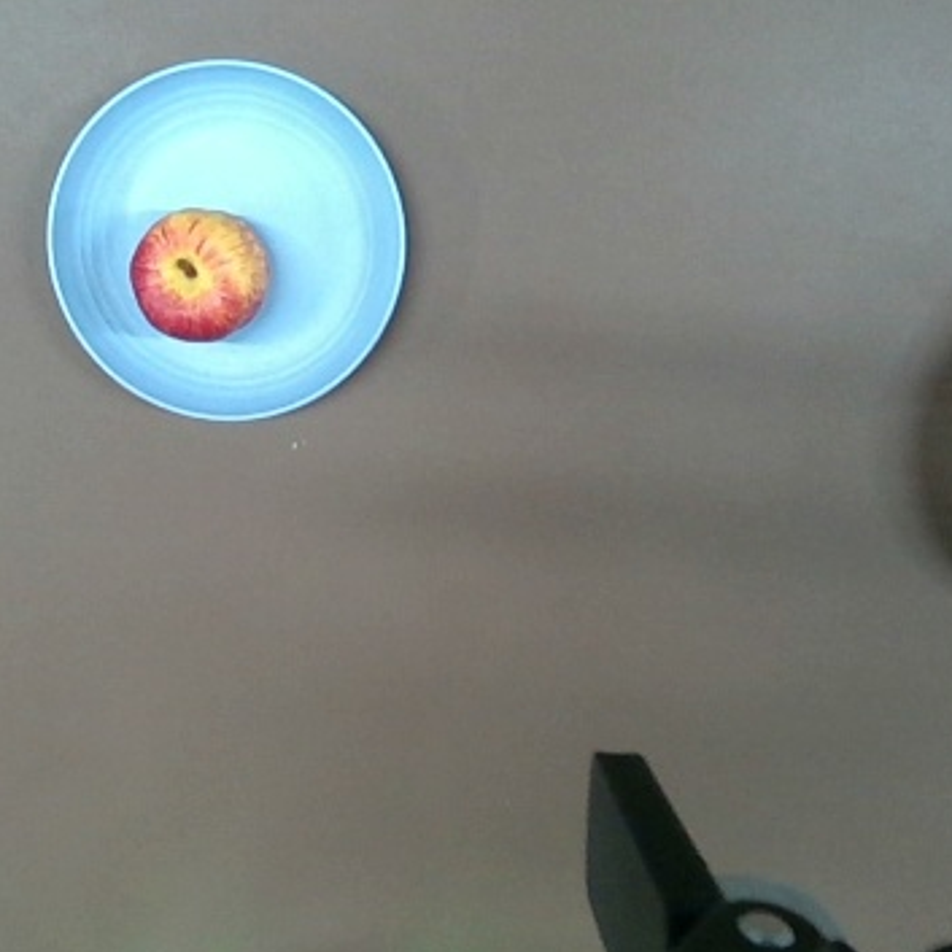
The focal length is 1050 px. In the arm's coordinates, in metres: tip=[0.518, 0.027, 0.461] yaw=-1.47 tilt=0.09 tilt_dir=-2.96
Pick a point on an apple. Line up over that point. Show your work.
Apple: at (198, 265)
Where the gripper would land: (324, 388)
Error right in the image ≈ -0.064 m
Error up in the image ≈ 0.072 m
Image right, in the arm's axes = (cos(yaw), sin(yaw)) = (cos(-1.47), sin(-1.47)) = (0.101, -0.995)
Image up, in the arm's axes = (-sin(yaw), cos(yaw)) = (0.995, 0.101)
Move = error right × image right + error up × image up = -0.064 × (0.101, -0.995) + 0.072 × (0.995, 0.101) = (0.065, 0.071) m
Goal = tip + move = (0.518, 0.027) + (0.065, 0.071) = (0.583, 0.098) m
Distance to move = √(0.065² + 0.071²) = 0.096 m
Lined up before the move (within 0.02 m)? 0.096 ≥ 0.02, so no
